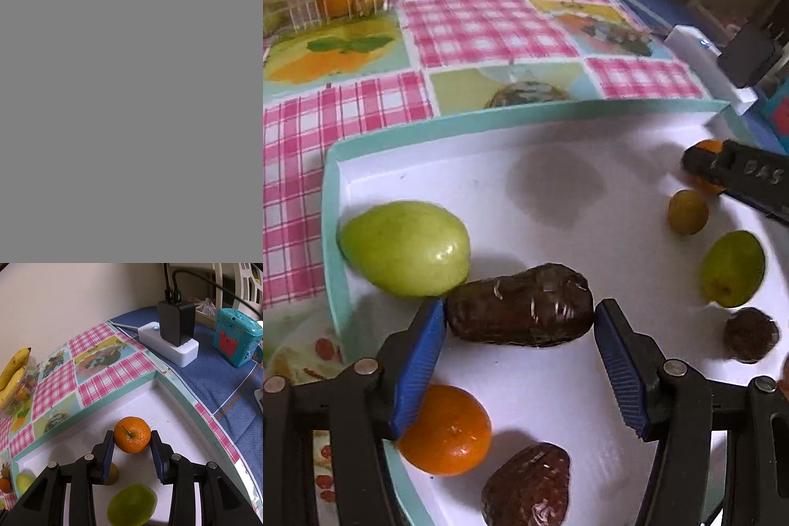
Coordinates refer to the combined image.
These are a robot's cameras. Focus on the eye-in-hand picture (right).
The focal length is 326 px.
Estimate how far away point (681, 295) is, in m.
0.166
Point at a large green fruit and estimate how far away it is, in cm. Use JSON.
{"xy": [405, 248], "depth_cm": 11.2}
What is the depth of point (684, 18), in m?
0.384
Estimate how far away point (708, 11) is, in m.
0.427
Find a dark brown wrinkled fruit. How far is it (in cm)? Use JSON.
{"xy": [519, 312], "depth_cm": 10.6}
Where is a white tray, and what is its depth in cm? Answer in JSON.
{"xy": [564, 158], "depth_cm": 18.8}
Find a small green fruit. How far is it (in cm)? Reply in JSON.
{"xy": [732, 267], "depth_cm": 14.6}
